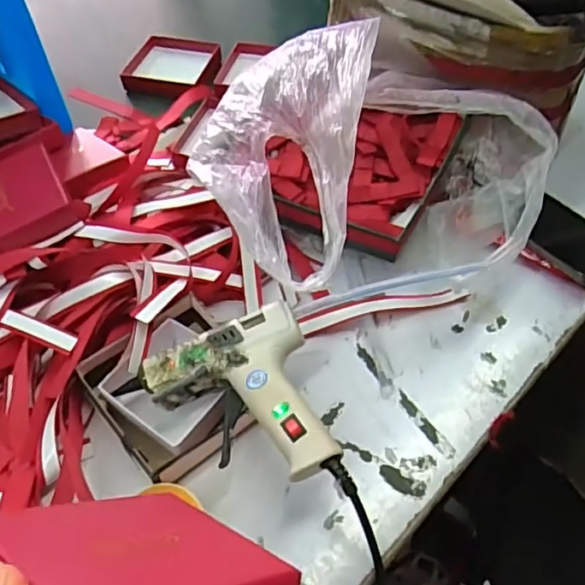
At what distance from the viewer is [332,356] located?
1.492 feet

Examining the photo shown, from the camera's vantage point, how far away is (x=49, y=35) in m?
0.74

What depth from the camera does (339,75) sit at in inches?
16.54

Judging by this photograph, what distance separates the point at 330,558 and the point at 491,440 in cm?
14.3

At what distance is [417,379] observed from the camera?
44.1cm

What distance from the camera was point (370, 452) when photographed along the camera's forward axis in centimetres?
40.5

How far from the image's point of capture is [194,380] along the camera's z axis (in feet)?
1.25

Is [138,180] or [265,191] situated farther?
[138,180]

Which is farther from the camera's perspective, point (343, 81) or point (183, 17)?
point (183, 17)

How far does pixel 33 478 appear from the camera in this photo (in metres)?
0.38

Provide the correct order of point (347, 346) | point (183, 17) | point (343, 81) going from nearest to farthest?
point (343, 81) → point (347, 346) → point (183, 17)

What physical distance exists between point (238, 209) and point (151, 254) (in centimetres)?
9.2

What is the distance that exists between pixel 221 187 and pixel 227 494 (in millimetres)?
219

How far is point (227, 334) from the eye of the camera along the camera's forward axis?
39.1 cm

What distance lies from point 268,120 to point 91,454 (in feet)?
0.87

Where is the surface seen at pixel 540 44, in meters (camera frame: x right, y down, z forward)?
(0.210, -0.210, 0.490)

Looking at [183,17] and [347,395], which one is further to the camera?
[183,17]

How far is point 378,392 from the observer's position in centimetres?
43.5

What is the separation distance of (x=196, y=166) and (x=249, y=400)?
198 mm

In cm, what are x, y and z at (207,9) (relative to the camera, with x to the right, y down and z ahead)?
(-12.0, -40.0, 82.0)

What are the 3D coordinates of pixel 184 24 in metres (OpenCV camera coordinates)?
(-0.149, -0.369, 0.797)

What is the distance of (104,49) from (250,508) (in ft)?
2.02

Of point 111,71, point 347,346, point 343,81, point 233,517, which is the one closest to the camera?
point 233,517
